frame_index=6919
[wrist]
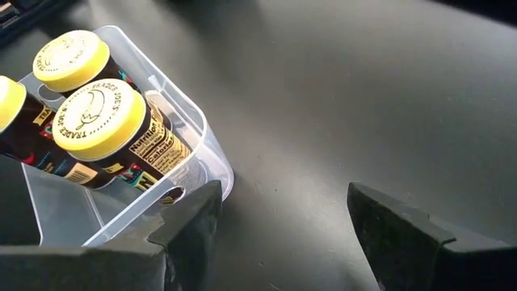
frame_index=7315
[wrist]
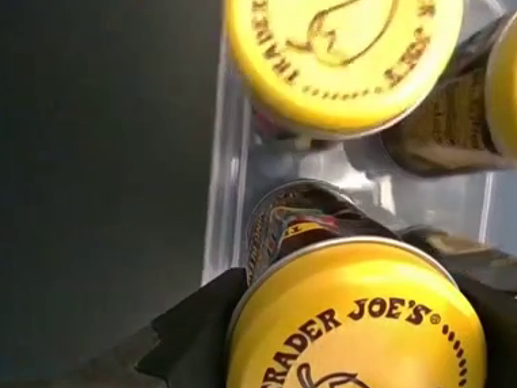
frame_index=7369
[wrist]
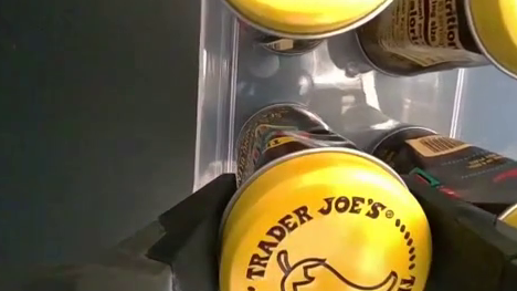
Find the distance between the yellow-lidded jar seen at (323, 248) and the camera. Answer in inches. The camera is 3.1 inches from the yellow-lidded jar seen at (323, 248).
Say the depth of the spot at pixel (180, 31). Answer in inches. Depth: 7.2 inches.
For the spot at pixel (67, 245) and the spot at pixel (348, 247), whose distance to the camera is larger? the spot at pixel (67, 245)
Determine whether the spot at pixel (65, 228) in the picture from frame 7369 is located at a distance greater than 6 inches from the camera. Yes
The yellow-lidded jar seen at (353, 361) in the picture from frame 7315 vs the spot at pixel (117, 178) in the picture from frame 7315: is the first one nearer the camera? Yes
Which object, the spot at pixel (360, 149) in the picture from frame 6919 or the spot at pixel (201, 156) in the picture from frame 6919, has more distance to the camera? I think the spot at pixel (360, 149) in the picture from frame 6919.
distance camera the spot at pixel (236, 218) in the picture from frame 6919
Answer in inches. Roughly 8.5 inches.
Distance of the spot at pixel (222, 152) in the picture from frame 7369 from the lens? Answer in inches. I'd say 7.6 inches.
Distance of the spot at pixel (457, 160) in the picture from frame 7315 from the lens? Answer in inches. It's about 5.5 inches away.
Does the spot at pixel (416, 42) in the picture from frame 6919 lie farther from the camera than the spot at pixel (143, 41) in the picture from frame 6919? No
